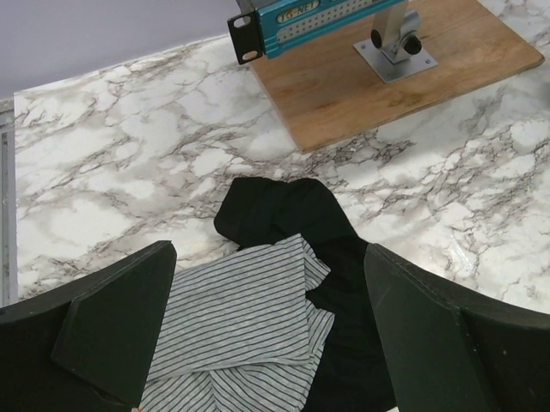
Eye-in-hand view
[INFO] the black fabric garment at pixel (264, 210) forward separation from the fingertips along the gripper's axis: 17.8 cm.
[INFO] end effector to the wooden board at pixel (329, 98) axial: 37.6 cm.
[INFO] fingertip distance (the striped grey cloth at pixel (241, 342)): 22.2 cm.
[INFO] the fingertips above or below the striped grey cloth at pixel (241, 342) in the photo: Above.
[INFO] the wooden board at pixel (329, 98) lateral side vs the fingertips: Right.
